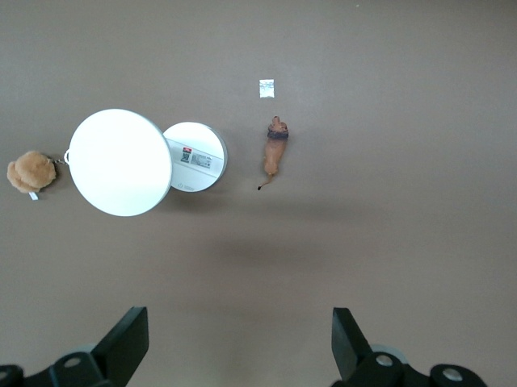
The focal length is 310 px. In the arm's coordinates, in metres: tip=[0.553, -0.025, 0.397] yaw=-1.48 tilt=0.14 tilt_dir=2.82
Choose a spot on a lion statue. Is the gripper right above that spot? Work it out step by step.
Lion statue: at (276, 152)
Spot straight below the gripper: (267, 183)
Offset right in the image ≈ 0.016 m
Offset up in the image ≈ 0.059 m
Image right, in the arm's axes = (cos(yaw), sin(yaw)) = (cos(-1.48), sin(-1.48)) = (0.091, -0.996)
Image up, in the arm's axes = (-sin(yaw), cos(yaw)) = (0.996, 0.091)
Move = offset right × image right + offset up × image up = 0.016 × (0.091, -0.996) + 0.059 × (0.996, 0.091) = (0.060, -0.011) m
New position = tip + move = (0.553, -0.025) + (0.060, -0.011) = (0.613, -0.036) m
Distance to move = √(0.060² + (-0.011)²) = 0.061 m
Lined up (within 0.02 m)? 0.061 ≥ 0.02, so no
